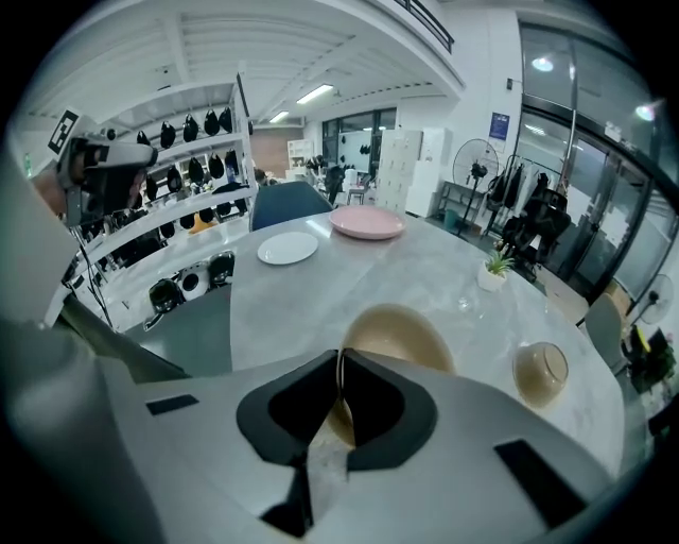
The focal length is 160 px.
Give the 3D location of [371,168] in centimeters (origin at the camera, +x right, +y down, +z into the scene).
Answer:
(86.2, -286.7, 399.0)

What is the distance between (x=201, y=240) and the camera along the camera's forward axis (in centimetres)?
120.7

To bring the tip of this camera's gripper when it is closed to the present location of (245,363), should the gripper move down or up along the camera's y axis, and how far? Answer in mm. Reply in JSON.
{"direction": "down", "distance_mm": 72}

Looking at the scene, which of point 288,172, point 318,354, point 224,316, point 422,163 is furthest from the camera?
point 288,172

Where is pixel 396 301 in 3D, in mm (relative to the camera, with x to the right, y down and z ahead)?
(98, 53, 273)

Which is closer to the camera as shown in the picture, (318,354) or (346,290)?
(318,354)

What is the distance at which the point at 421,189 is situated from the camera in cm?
257.4

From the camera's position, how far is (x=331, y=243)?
16.76 inches

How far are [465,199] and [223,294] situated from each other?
12.313ft

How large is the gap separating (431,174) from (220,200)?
3.04 m

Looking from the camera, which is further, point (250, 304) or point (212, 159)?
point (212, 159)

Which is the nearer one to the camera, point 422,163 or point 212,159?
point 212,159

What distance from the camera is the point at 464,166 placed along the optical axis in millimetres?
2124

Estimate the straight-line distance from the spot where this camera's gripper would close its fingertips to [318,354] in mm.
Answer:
111

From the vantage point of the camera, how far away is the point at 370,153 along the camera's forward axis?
3.78m

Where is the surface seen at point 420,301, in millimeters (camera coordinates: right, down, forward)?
(145, 55, 271)

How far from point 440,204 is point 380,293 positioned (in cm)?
334.5

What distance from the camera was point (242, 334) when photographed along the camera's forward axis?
0.21 m

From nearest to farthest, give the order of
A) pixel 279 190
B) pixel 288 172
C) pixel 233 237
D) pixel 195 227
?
pixel 279 190 → pixel 233 237 → pixel 195 227 → pixel 288 172

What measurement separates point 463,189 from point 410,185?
3.271 ft

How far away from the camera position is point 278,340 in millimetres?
212

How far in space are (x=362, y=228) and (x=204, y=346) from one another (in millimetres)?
1277

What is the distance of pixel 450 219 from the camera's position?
7.640 ft

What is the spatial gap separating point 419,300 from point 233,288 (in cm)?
36.1

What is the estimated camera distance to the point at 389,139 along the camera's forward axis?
262.6 centimetres

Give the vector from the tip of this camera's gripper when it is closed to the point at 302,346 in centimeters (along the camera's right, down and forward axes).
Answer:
(-4.6, 5.2, 10.0)

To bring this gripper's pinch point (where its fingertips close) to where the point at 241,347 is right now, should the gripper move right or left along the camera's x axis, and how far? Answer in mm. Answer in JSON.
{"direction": "left", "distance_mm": 137}
